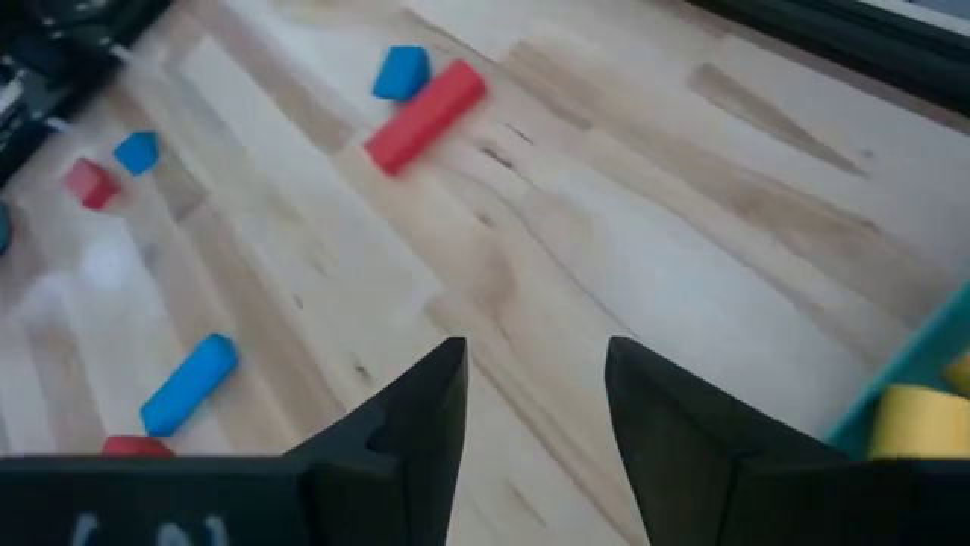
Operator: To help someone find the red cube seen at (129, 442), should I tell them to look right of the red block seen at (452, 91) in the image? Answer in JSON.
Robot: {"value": "no"}
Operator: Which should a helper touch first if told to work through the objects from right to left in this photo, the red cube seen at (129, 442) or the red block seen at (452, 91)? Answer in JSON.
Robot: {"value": "the red block"}
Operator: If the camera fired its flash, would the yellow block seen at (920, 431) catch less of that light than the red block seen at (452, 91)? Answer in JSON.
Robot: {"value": "no"}
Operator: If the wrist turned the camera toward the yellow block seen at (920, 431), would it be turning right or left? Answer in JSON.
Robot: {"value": "right"}
